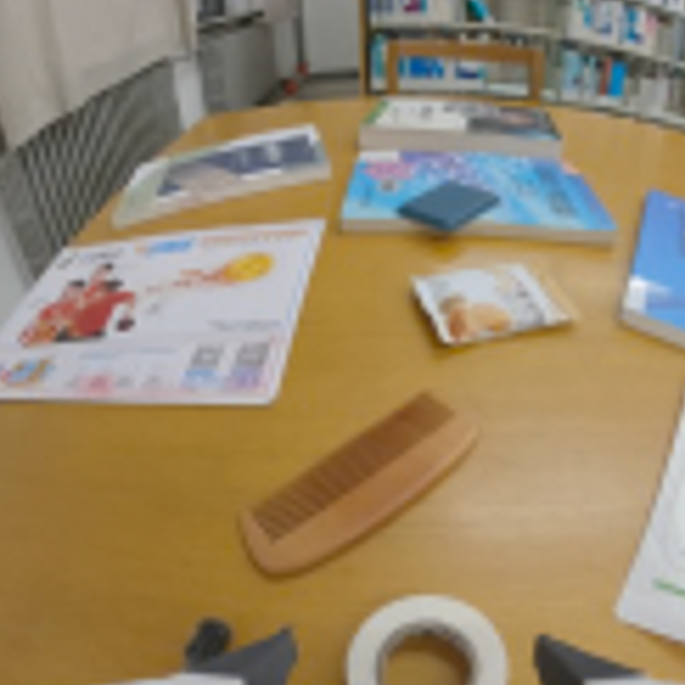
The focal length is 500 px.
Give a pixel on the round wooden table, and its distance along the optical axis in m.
[30, 541], 0.234 m
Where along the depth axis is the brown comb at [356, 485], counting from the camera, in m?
roughly 0.239 m
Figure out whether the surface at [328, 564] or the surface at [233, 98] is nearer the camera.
the surface at [328, 564]
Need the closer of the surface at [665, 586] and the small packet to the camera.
the surface at [665, 586]
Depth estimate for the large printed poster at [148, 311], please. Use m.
roughly 0.383 m
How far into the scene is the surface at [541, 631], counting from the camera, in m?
roughly 0.176 m
